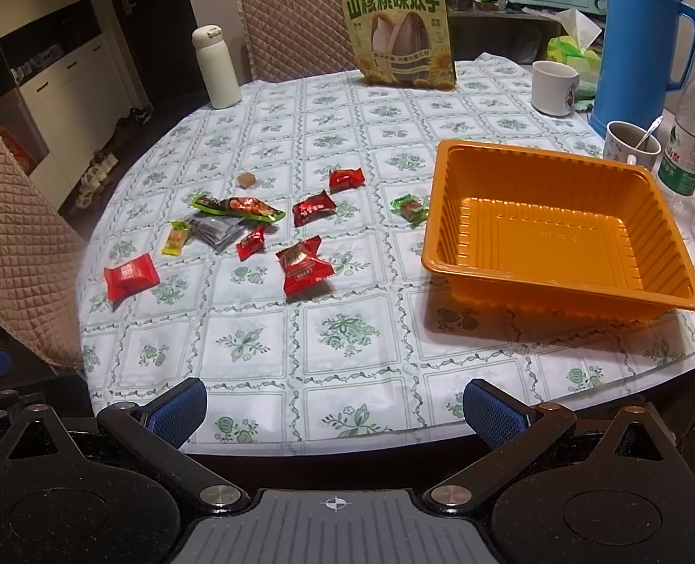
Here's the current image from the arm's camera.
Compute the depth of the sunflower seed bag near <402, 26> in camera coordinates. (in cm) 60.1 centimetres.
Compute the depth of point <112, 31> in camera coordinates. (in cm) 228.9 centimetres.
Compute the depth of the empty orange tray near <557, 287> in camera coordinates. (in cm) 28.0 centimetres.
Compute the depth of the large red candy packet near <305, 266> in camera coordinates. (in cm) 38.1 centimetres.
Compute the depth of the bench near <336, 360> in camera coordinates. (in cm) 34.1 centimetres.
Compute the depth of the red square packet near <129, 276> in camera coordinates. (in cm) 41.8 centimetres.
